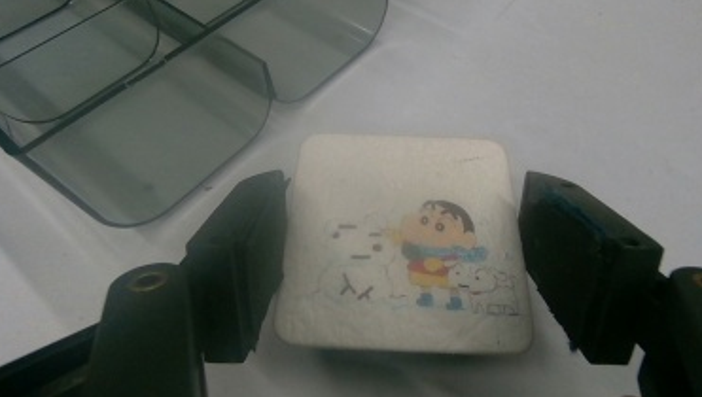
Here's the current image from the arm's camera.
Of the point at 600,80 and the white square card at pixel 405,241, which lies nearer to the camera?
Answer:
The white square card at pixel 405,241 is nearer.
